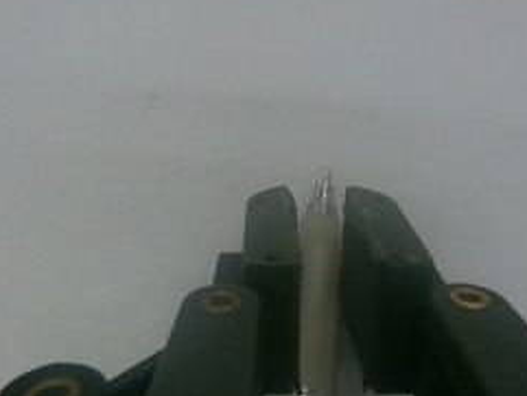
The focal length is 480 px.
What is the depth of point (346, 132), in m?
0.130
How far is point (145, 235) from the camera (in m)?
0.114
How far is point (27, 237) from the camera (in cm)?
11.3
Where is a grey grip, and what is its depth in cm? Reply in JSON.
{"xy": [318, 287], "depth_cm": 9.5}
